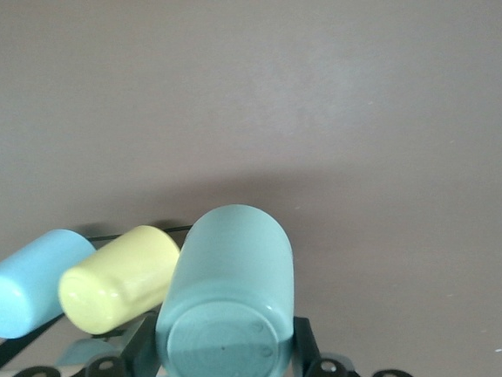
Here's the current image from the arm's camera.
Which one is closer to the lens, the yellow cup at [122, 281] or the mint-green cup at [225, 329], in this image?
The mint-green cup
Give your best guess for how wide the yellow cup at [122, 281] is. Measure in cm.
6.3 cm
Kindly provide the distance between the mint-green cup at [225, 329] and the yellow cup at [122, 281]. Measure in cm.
15.8 cm
